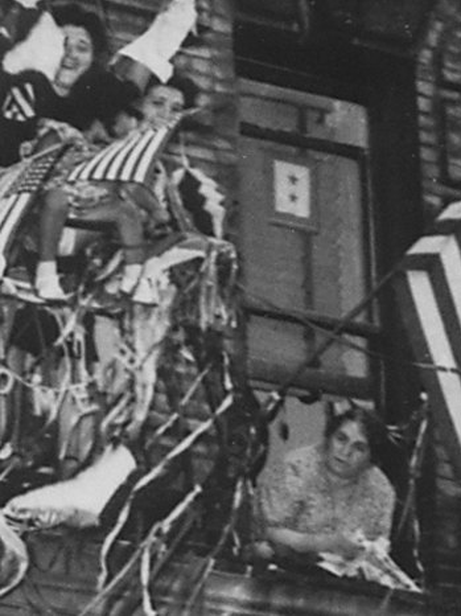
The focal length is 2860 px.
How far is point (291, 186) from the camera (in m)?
15.234
